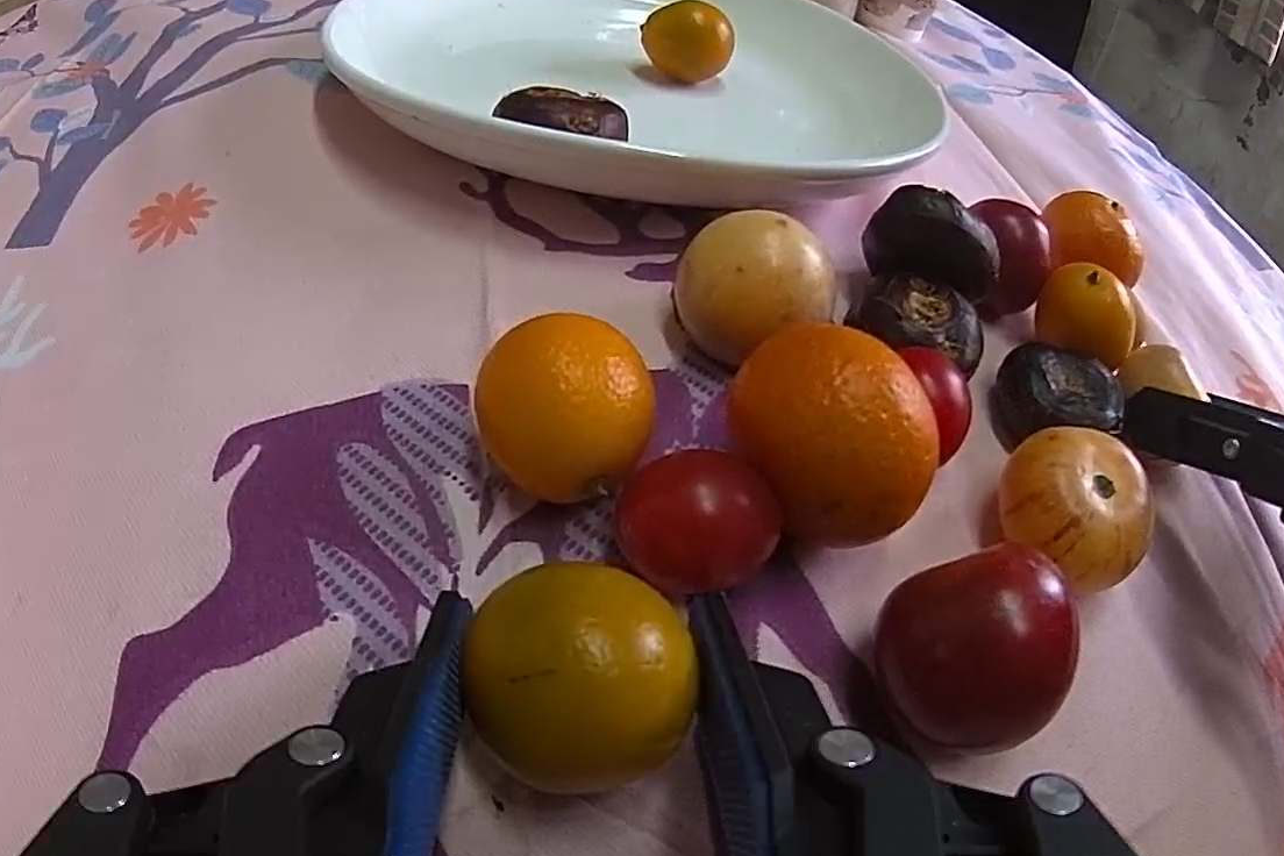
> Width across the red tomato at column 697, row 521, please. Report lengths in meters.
Just about 0.031 meters.
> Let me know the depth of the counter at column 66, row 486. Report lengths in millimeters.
Approximately 138 millimeters.
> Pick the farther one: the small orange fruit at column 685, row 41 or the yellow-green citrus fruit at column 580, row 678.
The small orange fruit is the farther one.
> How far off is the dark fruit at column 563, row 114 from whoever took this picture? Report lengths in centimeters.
About 19.6 centimeters from the camera.
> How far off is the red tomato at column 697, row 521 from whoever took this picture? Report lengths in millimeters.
126 millimeters.
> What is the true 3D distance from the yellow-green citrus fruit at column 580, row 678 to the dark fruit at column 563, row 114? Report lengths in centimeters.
I'd say 16.3 centimeters.
